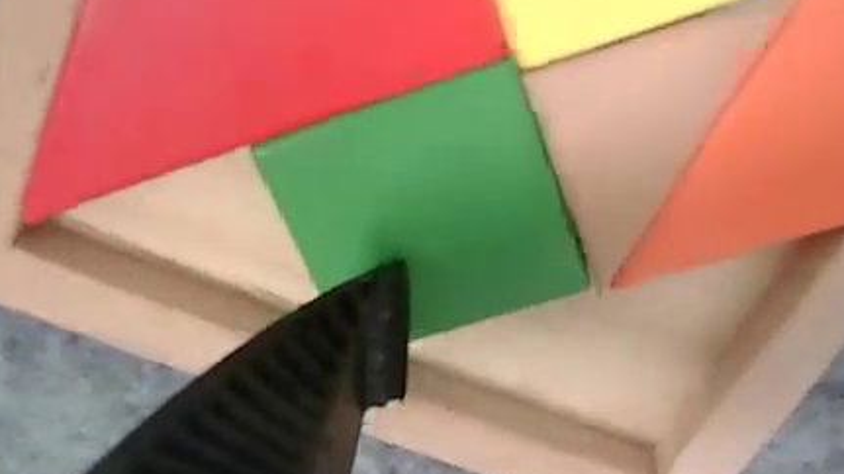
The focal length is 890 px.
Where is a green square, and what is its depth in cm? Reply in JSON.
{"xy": [425, 190], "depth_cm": 12.0}
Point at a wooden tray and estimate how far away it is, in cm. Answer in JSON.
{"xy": [6, 241], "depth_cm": 12.3}
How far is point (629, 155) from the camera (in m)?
0.12
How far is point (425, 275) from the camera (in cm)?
12.6
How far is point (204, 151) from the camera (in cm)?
12.0
